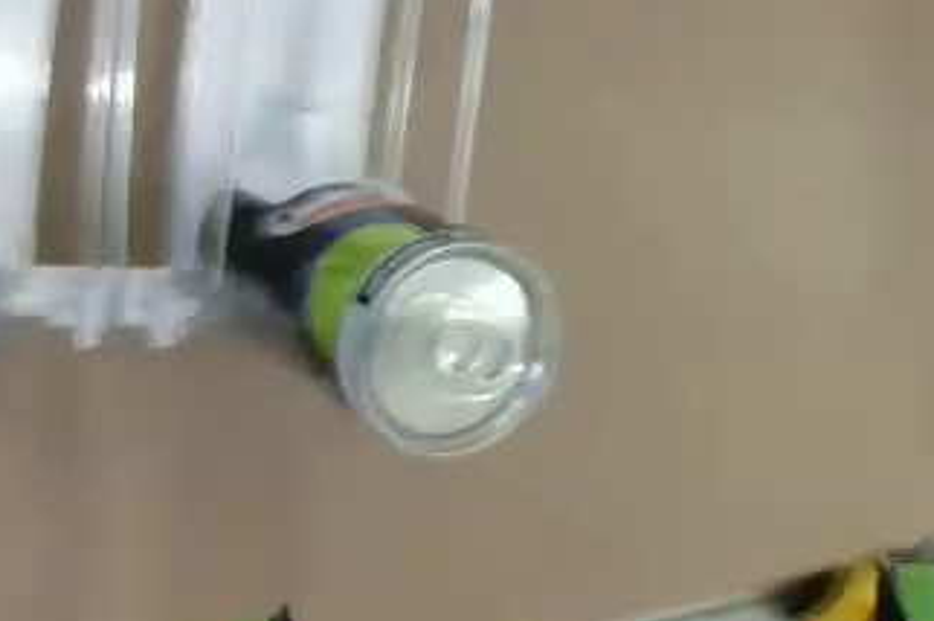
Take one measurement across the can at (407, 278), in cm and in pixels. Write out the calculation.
Actual span ≈ 4.8 cm
Edge pixels: (319, 366), (459, 227)
Span in the image = √((459 - 319)² + (366 - 227)²) = 197 px
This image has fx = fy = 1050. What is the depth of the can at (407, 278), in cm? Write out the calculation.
Distance from the camera = focal length · actual span / span in the image = 1050 · 4.8 / 197 = 25.6 cm
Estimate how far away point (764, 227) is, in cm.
50.9
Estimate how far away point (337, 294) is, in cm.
24.9
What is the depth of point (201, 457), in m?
0.376
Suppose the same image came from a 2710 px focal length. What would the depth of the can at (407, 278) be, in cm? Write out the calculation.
Distance from the camera = focal length · actual span / span in the image = 2710 · 4.8 / 197 = 66.0 cm
